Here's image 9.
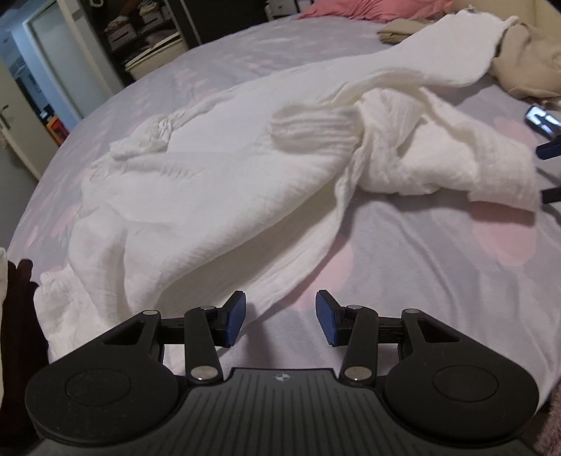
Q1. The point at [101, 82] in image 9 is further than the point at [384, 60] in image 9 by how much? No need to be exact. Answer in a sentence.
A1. Compared with the point at [384, 60] in image 9, the point at [101, 82] in image 9 is farther from the lens by 46 inches.

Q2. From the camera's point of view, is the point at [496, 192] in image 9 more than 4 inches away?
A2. Yep.

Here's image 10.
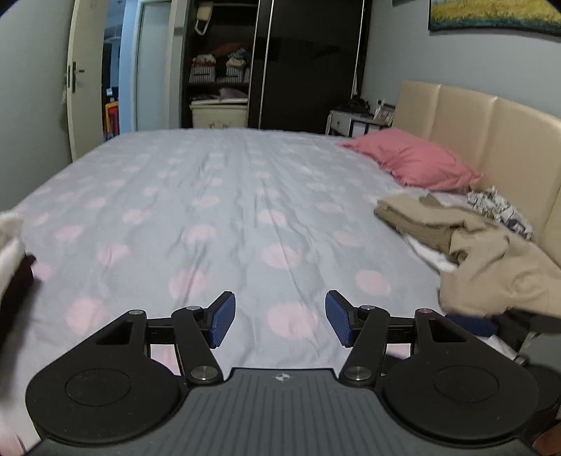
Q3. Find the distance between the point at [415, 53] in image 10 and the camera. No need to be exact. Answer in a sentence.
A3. The point at [415, 53] in image 10 sits 57 inches from the camera.

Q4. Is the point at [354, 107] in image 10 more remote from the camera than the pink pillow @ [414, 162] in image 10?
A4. Yep.

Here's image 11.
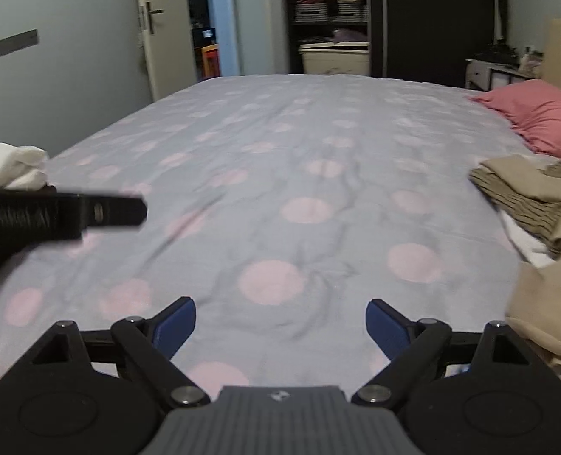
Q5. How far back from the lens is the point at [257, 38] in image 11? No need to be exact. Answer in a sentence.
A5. The point at [257, 38] in image 11 sits 128 inches from the camera.

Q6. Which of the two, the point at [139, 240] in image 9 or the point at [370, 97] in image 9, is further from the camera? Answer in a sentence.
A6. Looking at the point at [139, 240] in image 9 and the point at [370, 97] in image 9, the one further back is the point at [370, 97] in image 9.

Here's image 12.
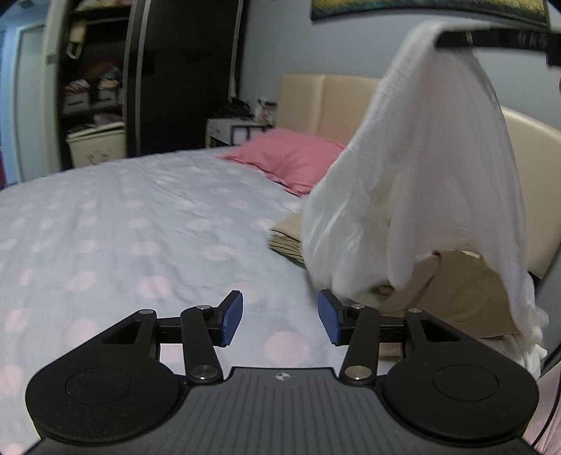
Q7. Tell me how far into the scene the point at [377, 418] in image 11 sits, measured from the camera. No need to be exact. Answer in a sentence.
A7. The image puts the point at [377, 418] in image 11 at a depth of 2 inches.

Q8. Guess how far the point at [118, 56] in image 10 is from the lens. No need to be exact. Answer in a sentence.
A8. Along the camera's viewing axis, the point at [118, 56] in image 10 is 109 inches out.

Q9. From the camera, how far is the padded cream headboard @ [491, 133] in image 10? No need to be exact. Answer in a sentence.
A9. The image puts the padded cream headboard @ [491, 133] in image 10 at a depth of 34 inches.

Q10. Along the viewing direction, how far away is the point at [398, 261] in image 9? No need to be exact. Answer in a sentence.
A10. Relative to the camera, the point at [398, 261] in image 9 sits at a depth of 6 inches.

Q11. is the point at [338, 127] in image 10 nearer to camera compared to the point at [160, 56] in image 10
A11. Yep.

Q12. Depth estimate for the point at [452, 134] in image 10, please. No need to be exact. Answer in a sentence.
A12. The image puts the point at [452, 134] in image 10 at a depth of 45 inches.

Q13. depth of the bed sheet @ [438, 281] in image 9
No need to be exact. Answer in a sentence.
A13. The distance from the camera to the bed sheet @ [438, 281] in image 9 is 6 inches.

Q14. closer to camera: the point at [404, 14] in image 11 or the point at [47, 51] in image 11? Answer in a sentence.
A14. Of the two, the point at [404, 14] in image 11 and the point at [47, 51] in image 11, the one nearest the camera is the point at [47, 51] in image 11.

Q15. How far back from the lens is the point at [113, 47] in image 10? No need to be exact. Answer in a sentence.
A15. Relative to the camera, the point at [113, 47] in image 10 sits at a depth of 107 inches.

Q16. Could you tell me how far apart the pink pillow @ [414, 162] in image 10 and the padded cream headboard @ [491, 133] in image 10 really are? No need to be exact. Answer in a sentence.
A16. The distance from the pink pillow @ [414, 162] in image 10 to the padded cream headboard @ [491, 133] in image 10 is 19 inches.

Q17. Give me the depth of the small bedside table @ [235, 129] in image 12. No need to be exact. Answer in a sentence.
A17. Seen from the camera, the small bedside table @ [235, 129] in image 12 lies at a depth of 67 inches.

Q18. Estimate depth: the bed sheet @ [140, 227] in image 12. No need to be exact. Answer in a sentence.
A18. Looking through the camera, the bed sheet @ [140, 227] in image 12 is about 25 inches away.

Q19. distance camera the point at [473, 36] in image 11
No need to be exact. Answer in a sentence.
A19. The estimated depth of the point at [473, 36] in image 11 from the camera is 68 inches.

